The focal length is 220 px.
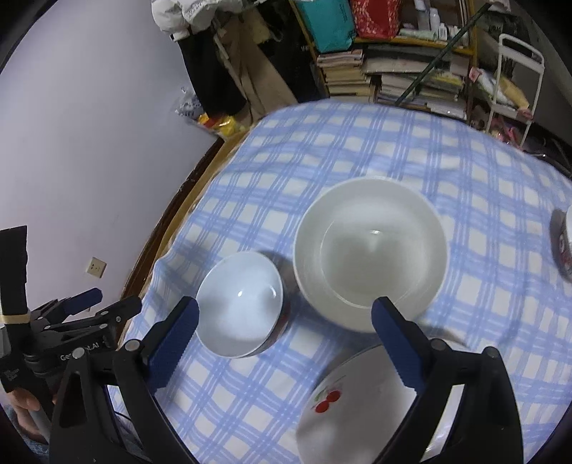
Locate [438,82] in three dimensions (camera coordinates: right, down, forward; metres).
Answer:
(0.616, -0.624, 0.555)

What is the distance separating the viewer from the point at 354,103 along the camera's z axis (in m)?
0.37

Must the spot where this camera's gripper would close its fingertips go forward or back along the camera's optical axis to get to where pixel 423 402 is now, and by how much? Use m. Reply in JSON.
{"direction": "back", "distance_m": 0.090}

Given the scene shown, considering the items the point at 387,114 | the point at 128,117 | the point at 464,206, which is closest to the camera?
the point at 464,206

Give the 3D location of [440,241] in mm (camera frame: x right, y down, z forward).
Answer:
(135, 4, 157)

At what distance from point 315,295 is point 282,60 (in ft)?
3.33

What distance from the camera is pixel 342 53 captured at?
2.057 feet

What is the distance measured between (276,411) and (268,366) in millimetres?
56

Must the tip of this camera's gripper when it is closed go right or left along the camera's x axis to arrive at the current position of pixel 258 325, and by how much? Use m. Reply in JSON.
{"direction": "left", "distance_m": 0.032}

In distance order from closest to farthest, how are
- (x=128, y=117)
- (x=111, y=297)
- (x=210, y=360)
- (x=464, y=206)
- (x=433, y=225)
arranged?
(x=433, y=225), (x=464, y=206), (x=210, y=360), (x=128, y=117), (x=111, y=297)

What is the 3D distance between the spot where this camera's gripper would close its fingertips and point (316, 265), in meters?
0.07

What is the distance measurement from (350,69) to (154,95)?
2.903 feet

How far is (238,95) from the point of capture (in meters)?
0.82

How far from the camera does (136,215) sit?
90.0cm

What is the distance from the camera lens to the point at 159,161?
913 millimetres

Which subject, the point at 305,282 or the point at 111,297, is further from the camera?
the point at 111,297

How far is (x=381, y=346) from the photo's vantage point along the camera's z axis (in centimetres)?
15.5

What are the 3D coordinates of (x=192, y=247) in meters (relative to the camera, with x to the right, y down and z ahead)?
(-0.153, 0.017, 0.339)

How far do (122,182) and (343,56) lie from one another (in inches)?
43.23

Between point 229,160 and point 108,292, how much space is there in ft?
3.29

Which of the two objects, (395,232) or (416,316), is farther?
(395,232)

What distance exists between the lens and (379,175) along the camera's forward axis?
266 mm

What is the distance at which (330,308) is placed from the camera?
170 mm

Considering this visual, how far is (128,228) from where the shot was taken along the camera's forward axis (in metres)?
0.88

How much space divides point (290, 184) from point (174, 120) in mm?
952

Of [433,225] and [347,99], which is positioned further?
[347,99]

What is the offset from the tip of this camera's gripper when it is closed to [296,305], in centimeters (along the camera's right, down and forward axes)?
(1.0, 3.7, 10.0)
